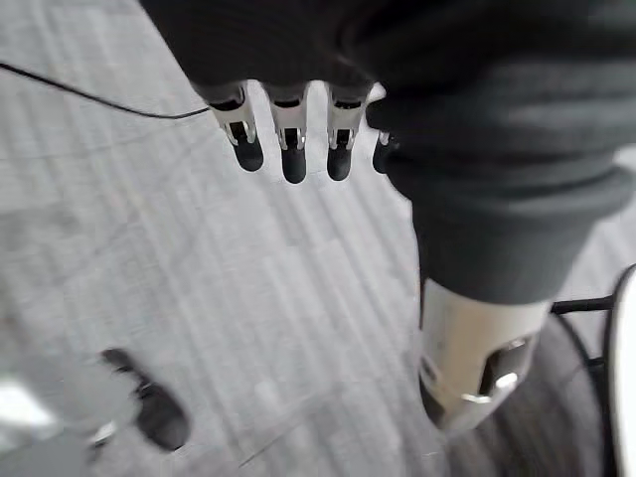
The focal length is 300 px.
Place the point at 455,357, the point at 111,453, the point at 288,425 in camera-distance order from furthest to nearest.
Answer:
1. the point at 288,425
2. the point at 111,453
3. the point at 455,357

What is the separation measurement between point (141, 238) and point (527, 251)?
678 millimetres

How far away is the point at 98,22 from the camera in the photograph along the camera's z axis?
71.8 cm

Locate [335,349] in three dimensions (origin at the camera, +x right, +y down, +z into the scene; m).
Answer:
(0.019, 0.232, 0.683)

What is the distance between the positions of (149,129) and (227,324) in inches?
18.37

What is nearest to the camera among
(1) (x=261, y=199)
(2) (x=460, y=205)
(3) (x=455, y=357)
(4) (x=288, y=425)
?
(2) (x=460, y=205)

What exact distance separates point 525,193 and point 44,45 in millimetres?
997

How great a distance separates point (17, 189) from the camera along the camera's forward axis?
1.830ft

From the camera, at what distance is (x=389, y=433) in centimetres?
66.6

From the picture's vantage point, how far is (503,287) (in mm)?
73

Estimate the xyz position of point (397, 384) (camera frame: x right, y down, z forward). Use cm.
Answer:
(16.6, 32.2, 71.1)

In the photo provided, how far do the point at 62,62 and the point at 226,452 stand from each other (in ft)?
2.887

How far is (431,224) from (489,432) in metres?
0.938

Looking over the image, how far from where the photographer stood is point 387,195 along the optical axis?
0.859m

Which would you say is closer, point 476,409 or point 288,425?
point 476,409

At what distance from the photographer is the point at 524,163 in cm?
5.4

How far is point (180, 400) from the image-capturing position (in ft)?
1.781

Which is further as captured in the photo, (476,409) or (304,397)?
(304,397)

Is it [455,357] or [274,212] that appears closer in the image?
[455,357]

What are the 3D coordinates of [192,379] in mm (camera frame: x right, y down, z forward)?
(-247, 242, 556)

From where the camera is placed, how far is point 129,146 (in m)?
0.655

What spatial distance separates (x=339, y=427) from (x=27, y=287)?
63.1cm

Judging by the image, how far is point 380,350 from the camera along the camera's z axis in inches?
28.37
